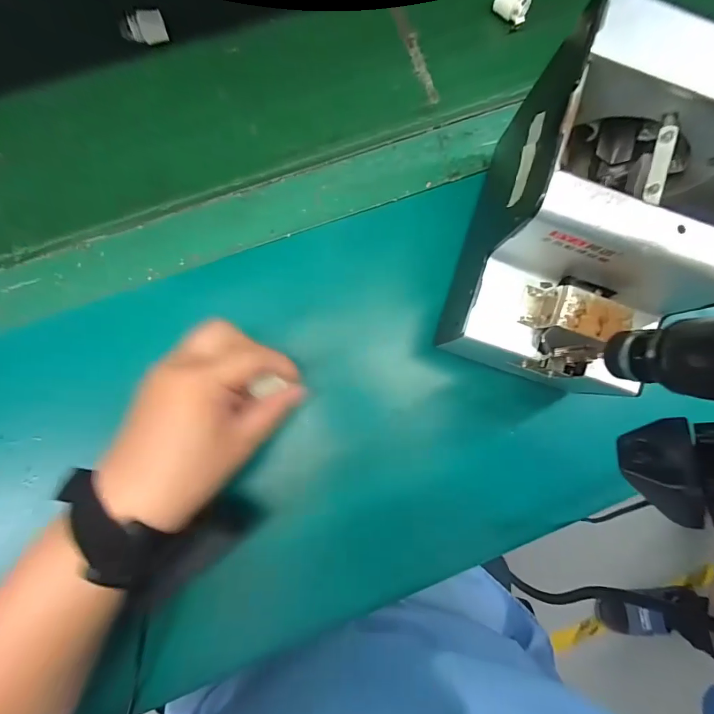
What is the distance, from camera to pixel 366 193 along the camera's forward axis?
0.337 meters

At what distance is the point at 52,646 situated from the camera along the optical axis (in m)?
0.211

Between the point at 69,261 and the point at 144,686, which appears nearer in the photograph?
the point at 144,686

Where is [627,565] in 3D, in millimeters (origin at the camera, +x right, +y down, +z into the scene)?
(390, 299, 547)

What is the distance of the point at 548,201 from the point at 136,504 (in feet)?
0.842

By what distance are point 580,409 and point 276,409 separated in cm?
24.3

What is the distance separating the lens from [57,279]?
318 millimetres

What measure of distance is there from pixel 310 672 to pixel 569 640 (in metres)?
0.992

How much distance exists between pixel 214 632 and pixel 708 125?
0.474 meters

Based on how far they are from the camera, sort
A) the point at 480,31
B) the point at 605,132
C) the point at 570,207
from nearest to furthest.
1. the point at 570,207
2. the point at 605,132
3. the point at 480,31

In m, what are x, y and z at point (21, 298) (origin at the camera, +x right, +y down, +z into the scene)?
(-0.262, -0.046, 0.315)

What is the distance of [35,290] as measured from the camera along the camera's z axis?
0.316 m

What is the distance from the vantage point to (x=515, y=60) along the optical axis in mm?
359

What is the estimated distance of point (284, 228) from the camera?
1.086 feet

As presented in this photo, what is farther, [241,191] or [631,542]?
[631,542]

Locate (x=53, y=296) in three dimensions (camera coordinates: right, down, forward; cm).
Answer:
(-24.2, -4.8, 32.1)

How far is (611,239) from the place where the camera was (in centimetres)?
19.2

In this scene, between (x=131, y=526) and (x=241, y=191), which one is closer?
(x=131, y=526)

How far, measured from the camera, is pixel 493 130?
34.8cm

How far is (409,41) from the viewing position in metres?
0.364

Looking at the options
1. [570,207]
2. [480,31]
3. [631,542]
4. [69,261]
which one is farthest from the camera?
[631,542]

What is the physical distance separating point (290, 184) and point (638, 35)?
242 mm

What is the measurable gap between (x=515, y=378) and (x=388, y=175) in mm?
209
